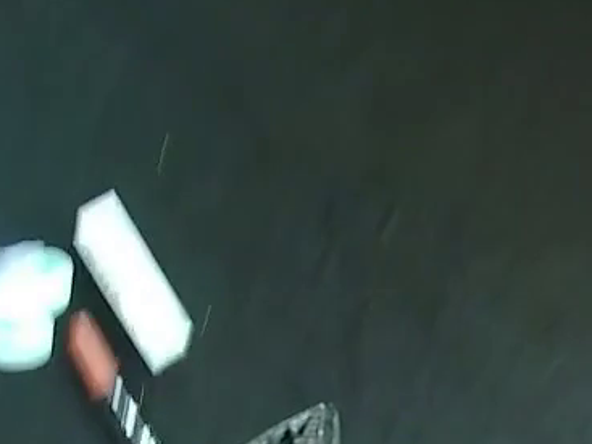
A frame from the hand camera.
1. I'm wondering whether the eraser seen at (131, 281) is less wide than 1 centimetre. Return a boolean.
false
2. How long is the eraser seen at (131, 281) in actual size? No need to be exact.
0.08 metres
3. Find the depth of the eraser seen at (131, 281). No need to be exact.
0.31 metres
